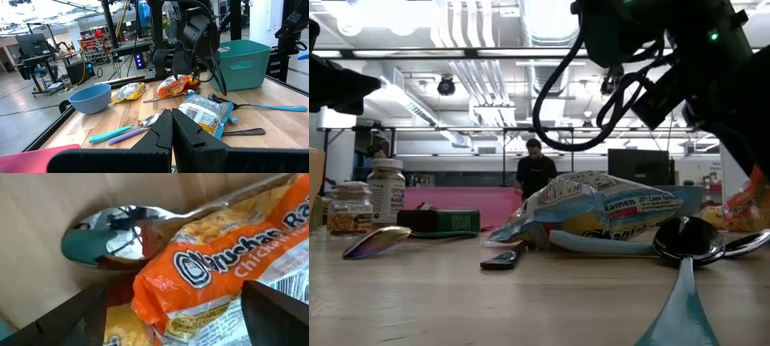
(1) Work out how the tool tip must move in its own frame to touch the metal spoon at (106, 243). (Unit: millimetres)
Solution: Left: 35 mm, up: 4 mm, forward: 51 mm
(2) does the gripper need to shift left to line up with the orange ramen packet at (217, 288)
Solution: No
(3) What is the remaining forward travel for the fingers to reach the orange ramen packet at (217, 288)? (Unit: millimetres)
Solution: About 12 mm
